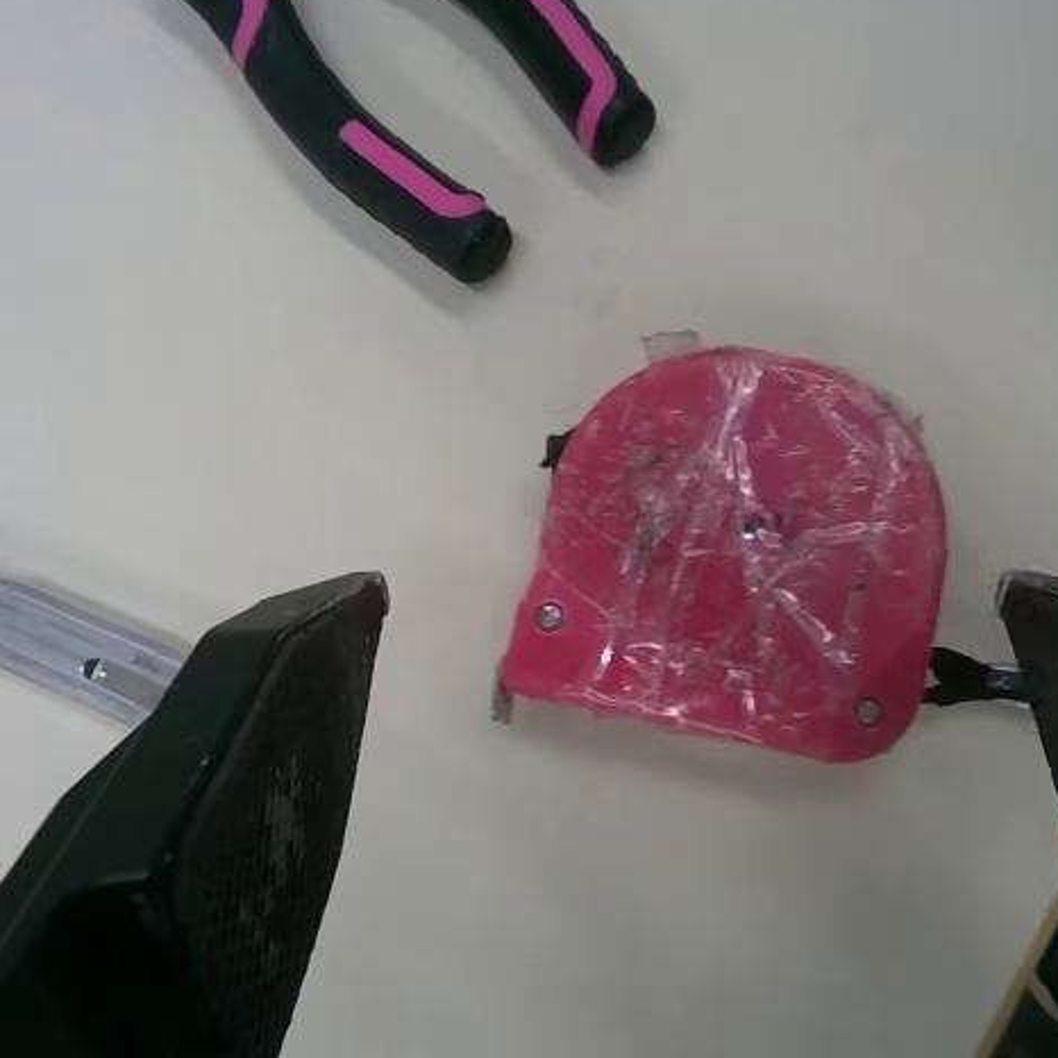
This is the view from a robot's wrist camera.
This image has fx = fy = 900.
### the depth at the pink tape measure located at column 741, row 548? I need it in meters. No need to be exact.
0.13 meters

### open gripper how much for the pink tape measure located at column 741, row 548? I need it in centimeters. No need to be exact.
6 centimeters

